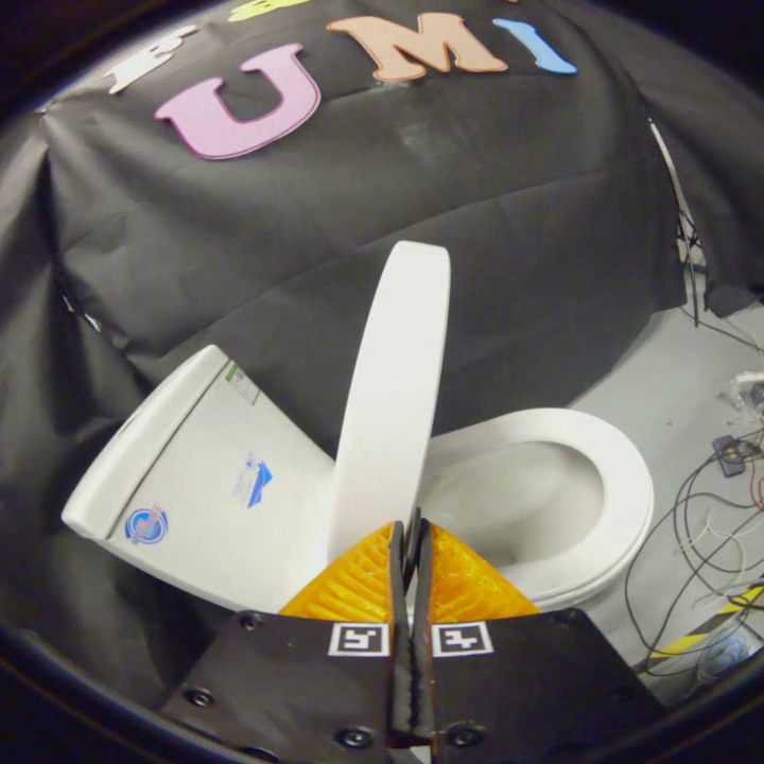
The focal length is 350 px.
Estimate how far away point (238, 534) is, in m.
0.35
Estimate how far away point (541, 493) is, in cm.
49.4
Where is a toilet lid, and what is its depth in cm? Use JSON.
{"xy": [395, 380], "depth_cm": 13.0}
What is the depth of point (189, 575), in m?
0.26
